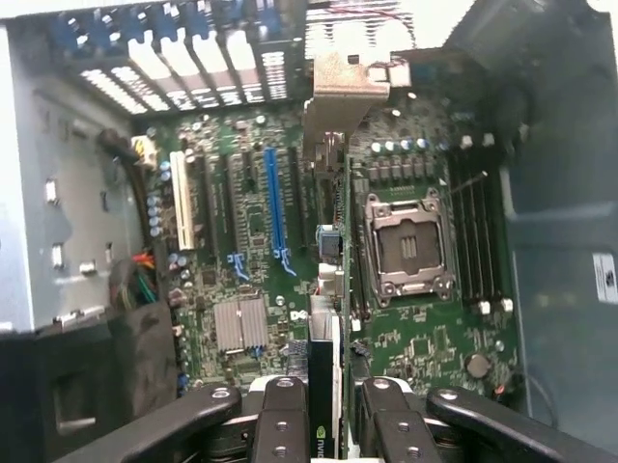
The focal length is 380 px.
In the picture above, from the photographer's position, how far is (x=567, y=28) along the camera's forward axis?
0.24 m

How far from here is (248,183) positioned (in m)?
0.34

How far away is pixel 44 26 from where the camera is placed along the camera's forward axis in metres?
0.22

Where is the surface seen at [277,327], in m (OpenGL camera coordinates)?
(-0.028, -0.082, -0.342)

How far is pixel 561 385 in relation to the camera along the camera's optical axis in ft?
0.96

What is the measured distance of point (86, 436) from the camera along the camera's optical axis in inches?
8.25

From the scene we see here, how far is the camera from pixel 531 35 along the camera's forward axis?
9.88 inches

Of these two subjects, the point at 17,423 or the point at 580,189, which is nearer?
the point at 17,423

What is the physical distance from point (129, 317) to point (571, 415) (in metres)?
0.33

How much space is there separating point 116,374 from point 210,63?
0.697 ft

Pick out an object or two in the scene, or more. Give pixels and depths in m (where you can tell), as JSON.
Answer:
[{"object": "empty processor socket", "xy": [409, 241], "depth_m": 0.345}, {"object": "thin card", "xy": [330, 289]}]

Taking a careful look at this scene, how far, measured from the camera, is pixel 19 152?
0.658ft

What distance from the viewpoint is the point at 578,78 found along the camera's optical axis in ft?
0.79

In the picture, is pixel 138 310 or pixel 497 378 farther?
pixel 497 378

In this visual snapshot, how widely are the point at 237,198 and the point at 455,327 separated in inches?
9.09

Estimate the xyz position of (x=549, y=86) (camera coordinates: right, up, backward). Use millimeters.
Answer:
(174, 108, -270)

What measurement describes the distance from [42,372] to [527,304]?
0.35 metres

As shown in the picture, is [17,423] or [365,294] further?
[365,294]
